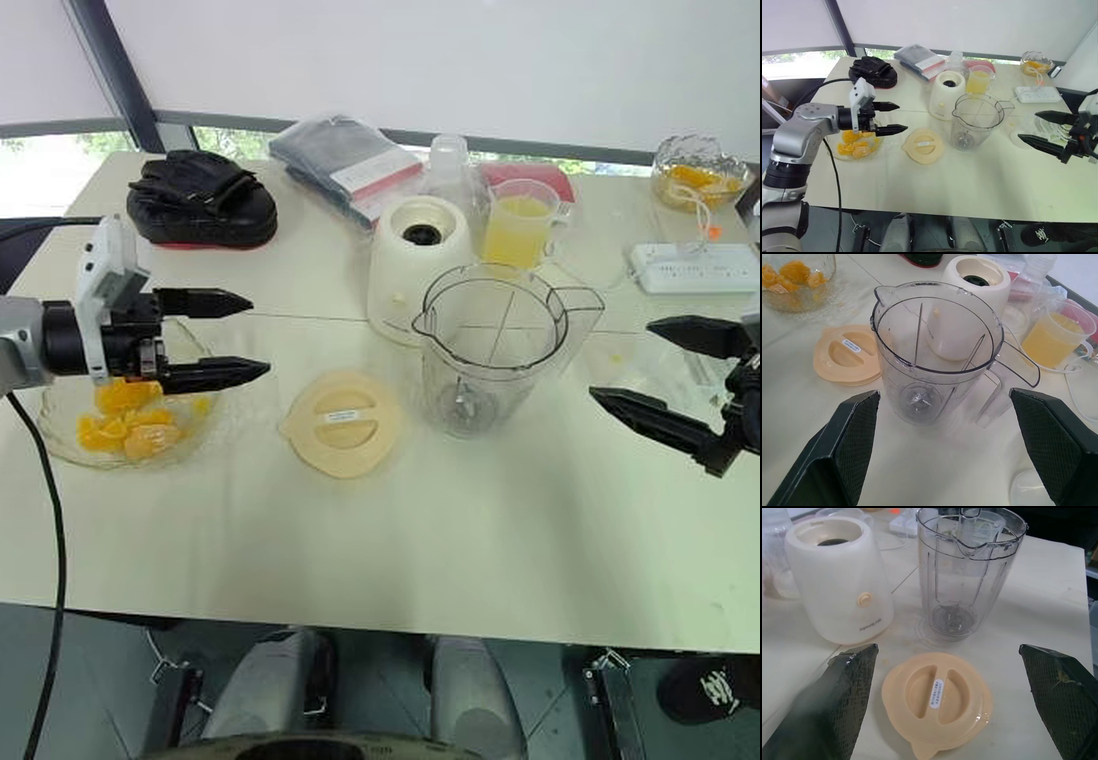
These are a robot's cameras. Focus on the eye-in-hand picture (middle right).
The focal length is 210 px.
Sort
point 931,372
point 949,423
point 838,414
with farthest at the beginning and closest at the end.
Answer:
point 949,423 → point 931,372 → point 838,414

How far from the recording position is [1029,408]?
0.083 m

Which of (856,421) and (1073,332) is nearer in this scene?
(856,421)

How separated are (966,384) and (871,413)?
12.0 cm

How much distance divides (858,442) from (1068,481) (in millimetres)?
67

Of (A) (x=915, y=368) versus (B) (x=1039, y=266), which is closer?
(A) (x=915, y=368)

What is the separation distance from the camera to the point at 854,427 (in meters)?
0.068

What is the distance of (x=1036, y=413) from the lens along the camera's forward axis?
7.8cm

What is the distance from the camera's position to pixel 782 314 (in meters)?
0.392

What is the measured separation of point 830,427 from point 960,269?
364 millimetres

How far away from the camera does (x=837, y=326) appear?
1.309ft

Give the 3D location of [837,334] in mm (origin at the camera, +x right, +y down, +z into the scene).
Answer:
(-161, -80, 359)

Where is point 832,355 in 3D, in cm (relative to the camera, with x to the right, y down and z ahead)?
(-16.3, -4.1, 34.2)

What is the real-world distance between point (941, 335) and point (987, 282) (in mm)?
149

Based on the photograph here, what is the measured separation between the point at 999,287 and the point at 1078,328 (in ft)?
0.610

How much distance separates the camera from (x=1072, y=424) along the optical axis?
63 millimetres

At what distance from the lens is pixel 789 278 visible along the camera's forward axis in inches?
16.60

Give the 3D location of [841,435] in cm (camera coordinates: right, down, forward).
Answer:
(-2.6, 1.7, 6.0)

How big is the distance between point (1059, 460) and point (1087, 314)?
43.6cm

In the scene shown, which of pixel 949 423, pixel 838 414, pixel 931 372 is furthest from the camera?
pixel 949 423

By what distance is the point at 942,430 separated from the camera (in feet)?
1.051

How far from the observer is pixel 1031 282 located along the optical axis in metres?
0.421
